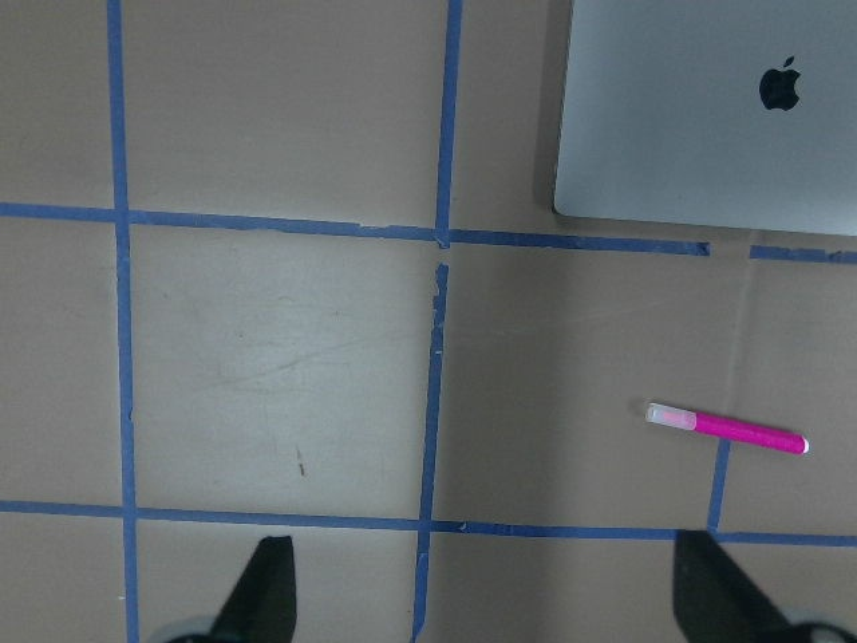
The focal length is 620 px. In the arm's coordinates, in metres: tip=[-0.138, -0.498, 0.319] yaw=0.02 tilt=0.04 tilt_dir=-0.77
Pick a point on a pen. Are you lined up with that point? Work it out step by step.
Pen: at (726, 426)
Where the gripper would land: (438, 339)
Error right in the picture ~ 0.224 m
Error up in the picture ~ -0.074 m
Picture right, in the arm's axes = (cos(yaw), sin(yaw)) = (cos(0.02), sin(0.02)) = (1.000, 0.020)
Picture up, in the arm's axes = (-sin(yaw), cos(yaw)) = (-0.020, 1.000)
Move = error right * picture right + error up * picture up = 0.224 * (1.000, 0.020) + (-0.074) * (-0.020, 1.000) = (0.225, -0.070) m
New position = tip + move = (-0.138, -0.498) + (0.225, -0.070) = (0.087, -0.568) m
Length of the move = sqrt(0.225**2 + (-0.070)**2) = 0.236 m
Lined up (within 0.02 m)? 0.236 >= 0.02, so no
